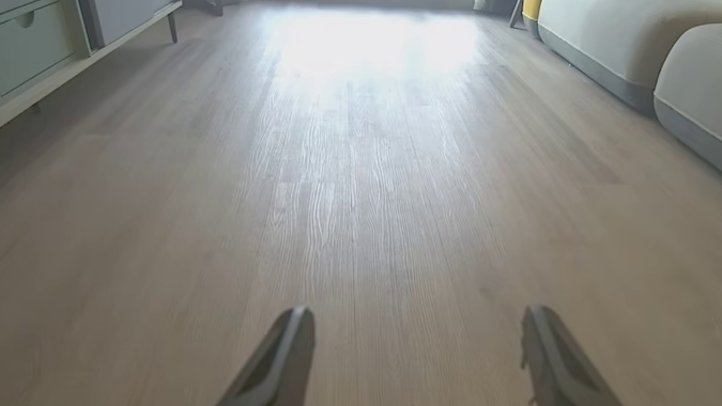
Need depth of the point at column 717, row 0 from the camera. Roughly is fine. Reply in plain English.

The distance from the camera to the point at column 717, row 0 is 176 cm.

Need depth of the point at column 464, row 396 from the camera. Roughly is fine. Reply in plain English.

The distance from the camera to the point at column 464, row 396 is 72 cm.

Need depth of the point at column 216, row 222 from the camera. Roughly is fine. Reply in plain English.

The distance from the camera to the point at column 216, row 222 is 117 cm.

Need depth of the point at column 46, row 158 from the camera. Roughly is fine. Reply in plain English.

The distance from the camera to the point at column 46, row 158 is 146 cm.

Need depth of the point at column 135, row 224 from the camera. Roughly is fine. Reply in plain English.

The distance from the camera to the point at column 135, row 224 is 116 cm.

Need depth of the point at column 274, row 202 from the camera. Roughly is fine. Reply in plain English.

The distance from the camera to the point at column 274, row 202 is 124 cm.

